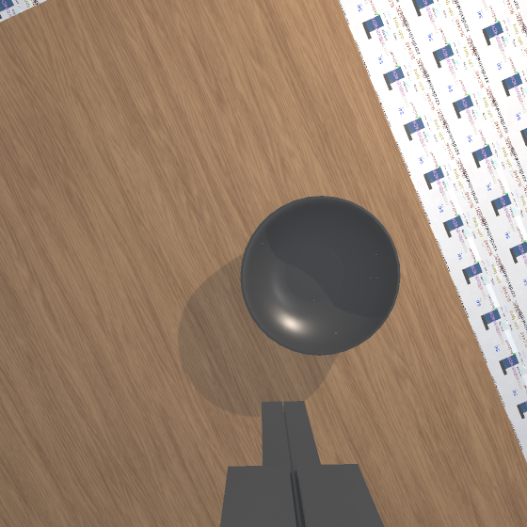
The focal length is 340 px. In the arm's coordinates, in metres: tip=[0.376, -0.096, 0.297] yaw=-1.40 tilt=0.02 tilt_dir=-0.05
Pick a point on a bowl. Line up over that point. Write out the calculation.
Bowl: at (320, 275)
Going straight down, the gripper lands at: (265, 301)
Offset right in the picture ≈ 0.076 m
Offset up in the picture ≈ 0.033 m
Picture right, in the arm's axes = (cos(yaw), sin(yaw)) = (cos(-1.40), sin(-1.40)) = (0.170, -0.985)
Picture up, in the arm's axes = (-sin(yaw), cos(yaw)) = (0.985, 0.170)
Move = offset right * picture right + offset up * picture up = 0.076 * (0.170, -0.985) + 0.033 * (0.985, 0.170) = (0.045, -0.069) m
Goal = tip + move = (0.376, -0.096) + (0.045, -0.069) = (0.421, -0.165) m
Distance to move = sqrt(0.045^2 + (-0.069)^2) = 0.082 m
Already lined up (within 0.02 m)? 0.082 >= 0.02, so no
